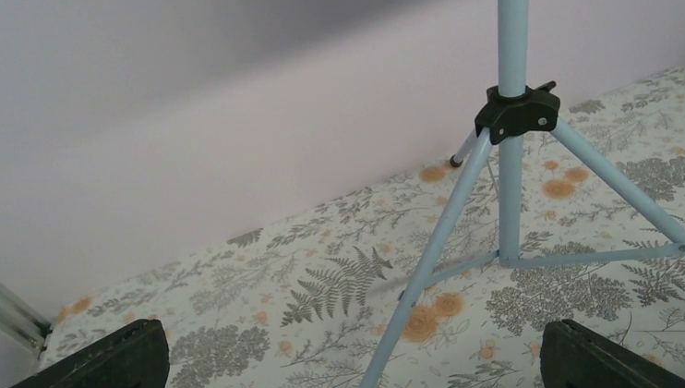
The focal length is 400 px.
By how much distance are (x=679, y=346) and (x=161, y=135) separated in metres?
0.600

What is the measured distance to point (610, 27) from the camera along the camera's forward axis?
614mm

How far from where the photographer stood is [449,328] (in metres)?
0.427

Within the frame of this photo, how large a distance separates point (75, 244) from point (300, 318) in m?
0.342

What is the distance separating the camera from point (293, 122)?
0.551m

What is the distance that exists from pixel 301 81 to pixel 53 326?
1.700 feet

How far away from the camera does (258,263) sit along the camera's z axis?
57.4 cm

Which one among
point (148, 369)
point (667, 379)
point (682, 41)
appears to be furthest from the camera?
point (682, 41)

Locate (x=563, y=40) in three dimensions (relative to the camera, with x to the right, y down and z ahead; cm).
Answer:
(33.8, -23.5, 60.2)

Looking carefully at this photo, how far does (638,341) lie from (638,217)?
6.81 inches

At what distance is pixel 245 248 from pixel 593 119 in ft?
1.943

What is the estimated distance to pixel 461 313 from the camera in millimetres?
437

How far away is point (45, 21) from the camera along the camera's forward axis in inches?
16.26

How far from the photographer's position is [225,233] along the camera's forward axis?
0.622m

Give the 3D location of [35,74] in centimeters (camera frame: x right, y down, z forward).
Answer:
(-33.4, -13.0, 43.5)

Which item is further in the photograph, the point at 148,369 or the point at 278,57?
the point at 278,57

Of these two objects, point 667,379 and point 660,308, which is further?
point 660,308

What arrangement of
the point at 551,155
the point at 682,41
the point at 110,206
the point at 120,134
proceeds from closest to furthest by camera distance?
the point at 120,134, the point at 110,206, the point at 551,155, the point at 682,41

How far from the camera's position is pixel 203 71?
483 millimetres

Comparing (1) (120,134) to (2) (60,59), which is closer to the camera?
(2) (60,59)

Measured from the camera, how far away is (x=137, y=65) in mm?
459

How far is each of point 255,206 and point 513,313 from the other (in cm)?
38.3

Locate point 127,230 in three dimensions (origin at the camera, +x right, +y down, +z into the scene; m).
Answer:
(-0.307, 0.052, 0.571)
